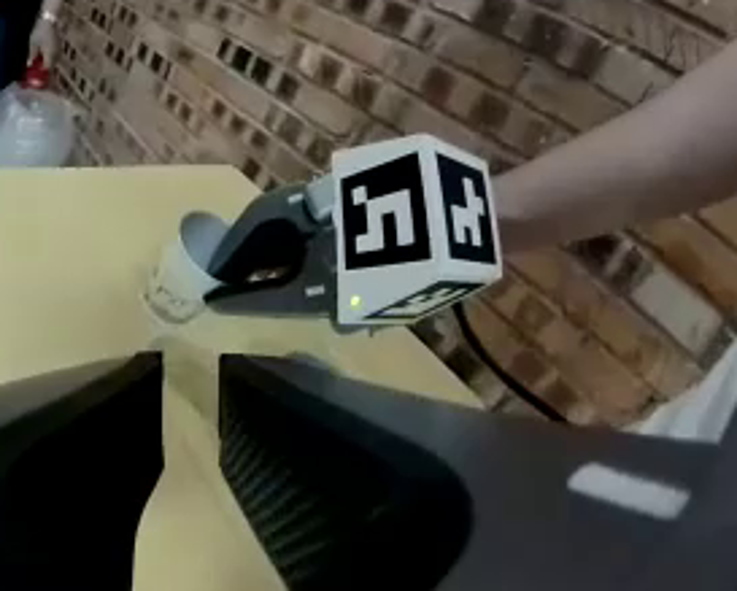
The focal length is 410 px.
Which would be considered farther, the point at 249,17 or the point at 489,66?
the point at 249,17

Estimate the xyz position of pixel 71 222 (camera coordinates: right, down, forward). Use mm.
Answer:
(-350, -71, 402)

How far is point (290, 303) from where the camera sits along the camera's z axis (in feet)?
0.898

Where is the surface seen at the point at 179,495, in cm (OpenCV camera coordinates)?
(-13.3, 16.8, 30.7)

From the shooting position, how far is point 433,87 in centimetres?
55.7

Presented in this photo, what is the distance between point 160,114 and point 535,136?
80.3 cm

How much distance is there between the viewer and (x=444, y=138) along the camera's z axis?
1.888ft

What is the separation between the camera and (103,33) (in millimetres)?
867

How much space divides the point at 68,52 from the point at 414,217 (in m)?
1.524

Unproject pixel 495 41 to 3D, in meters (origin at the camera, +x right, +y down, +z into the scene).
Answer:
(0.192, -0.312, 0.504)

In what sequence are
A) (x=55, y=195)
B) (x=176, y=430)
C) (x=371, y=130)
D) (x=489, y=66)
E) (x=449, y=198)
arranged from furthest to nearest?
(x=371, y=130)
(x=489, y=66)
(x=55, y=195)
(x=176, y=430)
(x=449, y=198)

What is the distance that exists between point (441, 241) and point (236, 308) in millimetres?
160

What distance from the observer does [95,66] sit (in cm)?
91.8

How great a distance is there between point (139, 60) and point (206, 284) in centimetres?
91.3

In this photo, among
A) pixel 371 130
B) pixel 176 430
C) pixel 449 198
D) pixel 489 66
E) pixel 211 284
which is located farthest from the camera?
pixel 371 130

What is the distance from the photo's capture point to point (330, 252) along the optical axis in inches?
10.30

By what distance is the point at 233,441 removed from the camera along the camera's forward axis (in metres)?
0.111

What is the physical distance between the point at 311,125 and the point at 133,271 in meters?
0.400

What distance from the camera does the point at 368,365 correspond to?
0.560m

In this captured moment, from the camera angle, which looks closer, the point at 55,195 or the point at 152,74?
the point at 55,195

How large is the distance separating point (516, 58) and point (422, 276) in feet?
1.470

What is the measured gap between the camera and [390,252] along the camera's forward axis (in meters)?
0.209
